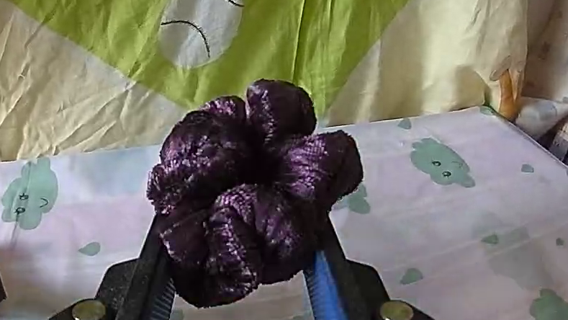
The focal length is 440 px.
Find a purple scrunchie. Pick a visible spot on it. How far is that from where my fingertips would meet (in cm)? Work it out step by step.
Where the fingertips would meet: pixel (242, 234), depth ≈ 12.9 cm
Purple scrunchie: pixel (242, 184), depth ≈ 10.6 cm
Ahead = object depth - fingertip depth = 10.6 - 12.9 = -2.3 cm
Right of the fingertips ≈ 0.0 cm
Down from the fingertips ≈ -1.9 cm
Total distance = √(ahead² + right² + down²) = √((-2.3)² + 0.0² + (-1.9)²) = 3.0 cm
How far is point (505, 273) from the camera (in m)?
0.211
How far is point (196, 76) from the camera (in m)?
0.330
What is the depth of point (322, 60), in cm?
34.5
